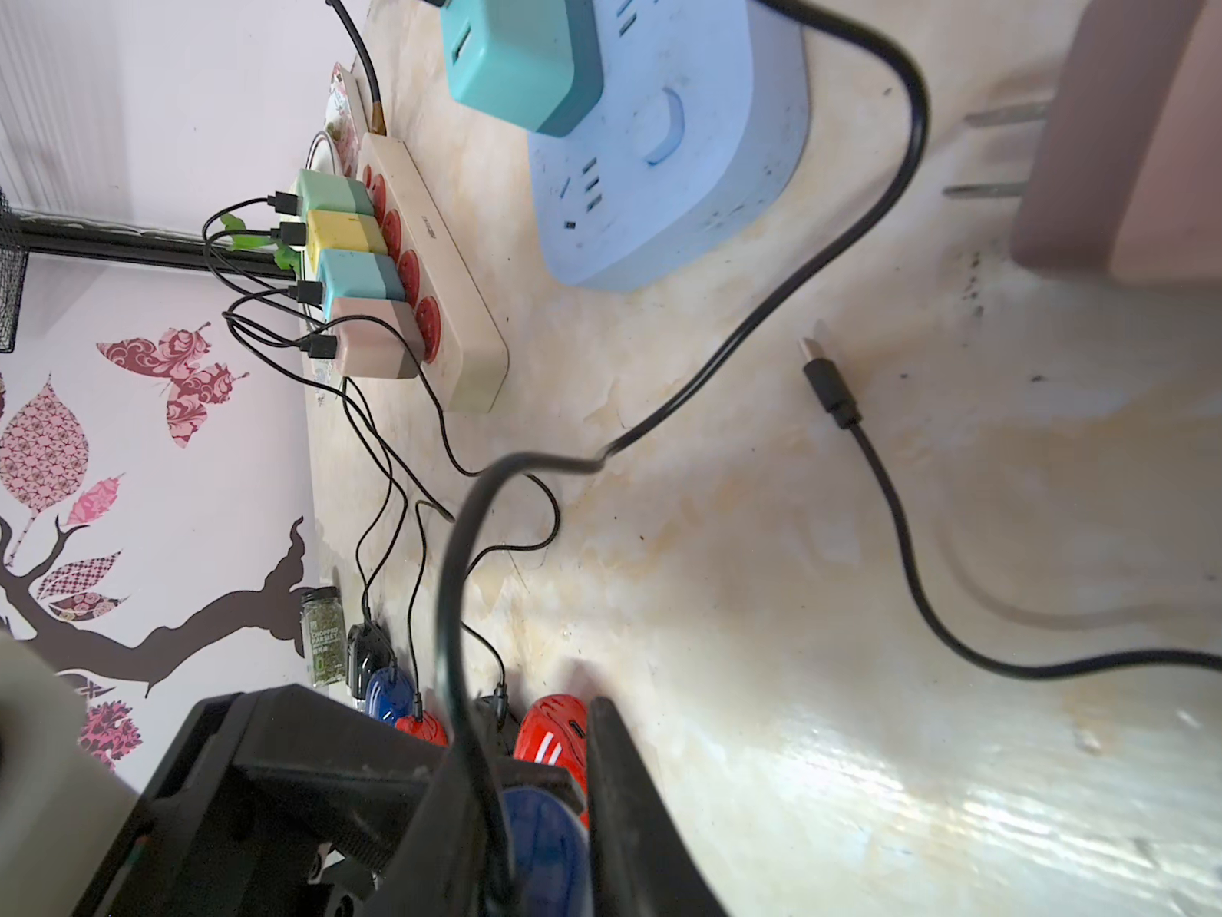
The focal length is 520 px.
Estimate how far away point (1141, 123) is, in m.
0.079
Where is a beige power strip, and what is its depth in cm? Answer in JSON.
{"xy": [463, 342], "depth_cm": 27.9}
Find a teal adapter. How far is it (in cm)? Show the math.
Pixel: (524, 70)
Opposite edges: (446, 66), (602, 66)
Span in pixels = 602 - 446 = 156 px
True span ≈ 5.1 cm
Depth = focal length × true span / span in pixels = 520 × 5.1 / 156 = 17.0 cm
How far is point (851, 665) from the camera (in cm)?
14.3
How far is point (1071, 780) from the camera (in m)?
0.108
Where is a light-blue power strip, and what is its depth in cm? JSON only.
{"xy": [678, 160], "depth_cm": 14.9}
